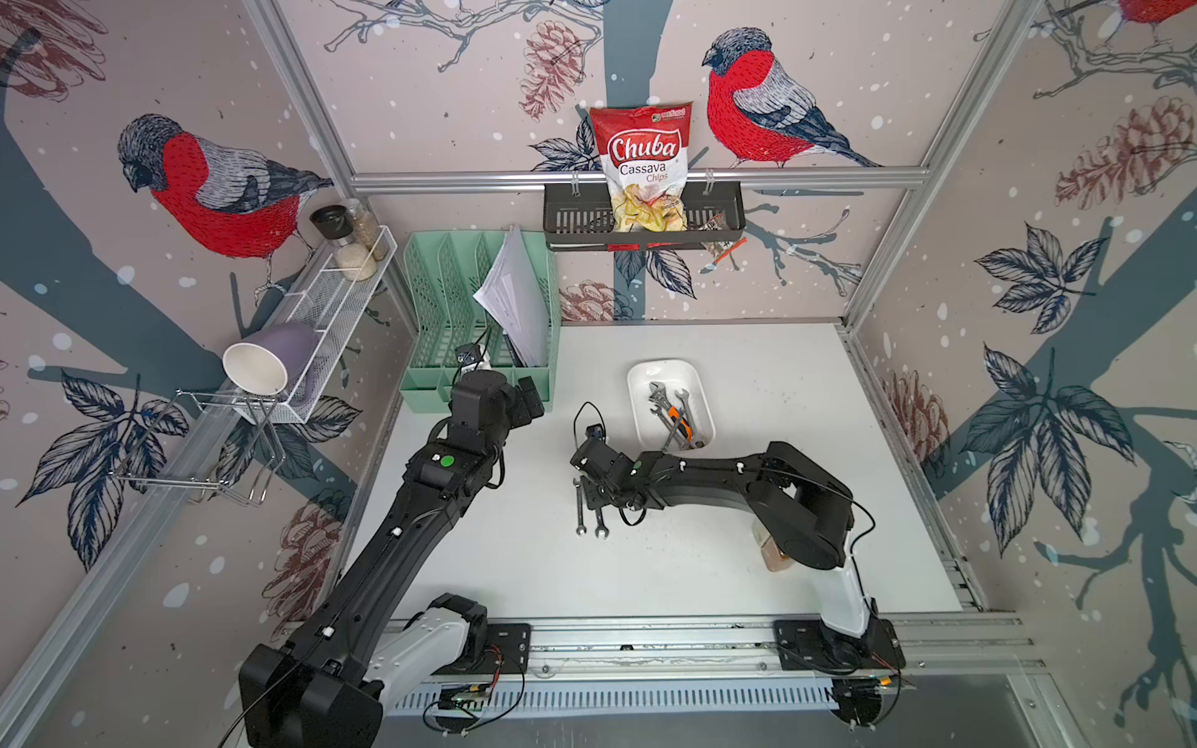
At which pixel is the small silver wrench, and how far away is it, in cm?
(580, 530), 87.7 cm
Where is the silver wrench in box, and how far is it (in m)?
(673, 427), 1.014 m
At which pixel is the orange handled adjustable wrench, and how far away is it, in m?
(658, 394), 1.070 m
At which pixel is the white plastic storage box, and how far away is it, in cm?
(673, 409), 103.9 cm
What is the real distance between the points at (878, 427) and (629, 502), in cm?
68.7
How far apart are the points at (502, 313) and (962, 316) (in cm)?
93.6
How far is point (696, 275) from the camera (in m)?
1.199
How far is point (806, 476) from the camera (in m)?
0.532
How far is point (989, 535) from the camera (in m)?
0.826
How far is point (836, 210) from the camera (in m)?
1.057
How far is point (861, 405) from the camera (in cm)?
107.3
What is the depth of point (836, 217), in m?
1.072
